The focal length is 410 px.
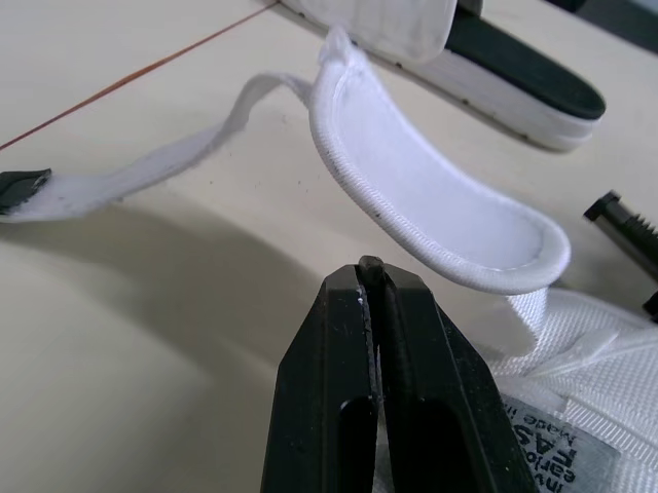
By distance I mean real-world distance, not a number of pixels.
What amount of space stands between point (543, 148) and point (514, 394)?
22.8cm

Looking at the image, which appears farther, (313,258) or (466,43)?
(466,43)

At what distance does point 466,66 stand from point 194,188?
0.667 ft

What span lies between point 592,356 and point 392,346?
7.1 centimetres

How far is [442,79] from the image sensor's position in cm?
27.5

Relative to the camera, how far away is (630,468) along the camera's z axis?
3.33 inches

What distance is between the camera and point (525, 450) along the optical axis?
8.2cm

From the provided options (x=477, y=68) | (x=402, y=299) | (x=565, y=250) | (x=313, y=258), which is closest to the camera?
(x=402, y=299)

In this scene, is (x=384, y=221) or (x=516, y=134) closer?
(x=384, y=221)

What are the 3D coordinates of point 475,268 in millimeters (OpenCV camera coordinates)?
(33, 4, 91)

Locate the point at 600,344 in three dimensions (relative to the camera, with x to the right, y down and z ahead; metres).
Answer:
(0.074, 0.026, 0.109)

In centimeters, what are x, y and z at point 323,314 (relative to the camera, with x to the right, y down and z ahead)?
(-0.1, 1.2, 7.2)

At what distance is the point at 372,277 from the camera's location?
8.5 cm

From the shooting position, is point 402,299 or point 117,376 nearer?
point 402,299

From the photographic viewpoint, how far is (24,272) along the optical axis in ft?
0.399

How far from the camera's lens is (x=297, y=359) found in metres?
0.065

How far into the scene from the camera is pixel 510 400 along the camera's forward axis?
9.4 centimetres

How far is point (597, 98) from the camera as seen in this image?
0.282m

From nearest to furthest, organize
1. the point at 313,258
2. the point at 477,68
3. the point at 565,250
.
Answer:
1. the point at 565,250
2. the point at 313,258
3. the point at 477,68

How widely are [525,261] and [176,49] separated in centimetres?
20.9

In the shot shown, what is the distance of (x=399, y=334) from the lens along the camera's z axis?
0.067 meters
